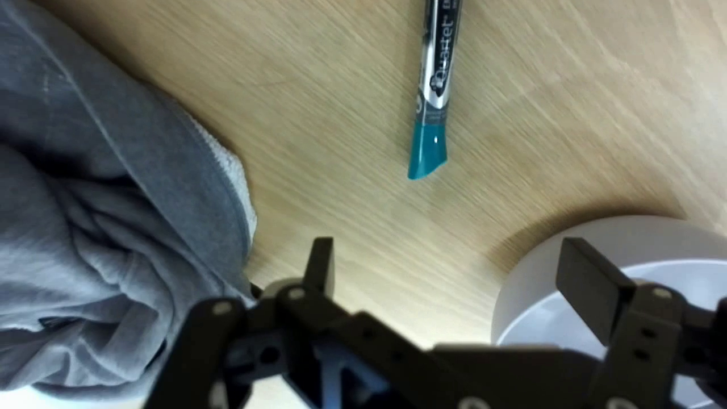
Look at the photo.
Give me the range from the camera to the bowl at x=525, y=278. About 24.8 centimeters.
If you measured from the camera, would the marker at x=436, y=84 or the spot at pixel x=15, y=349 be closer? The marker at x=436, y=84.
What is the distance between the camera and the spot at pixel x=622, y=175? About 24.5 centimeters.
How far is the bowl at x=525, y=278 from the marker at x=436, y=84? About 12.8 centimeters.
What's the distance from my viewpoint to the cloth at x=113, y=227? About 22.1 centimeters.
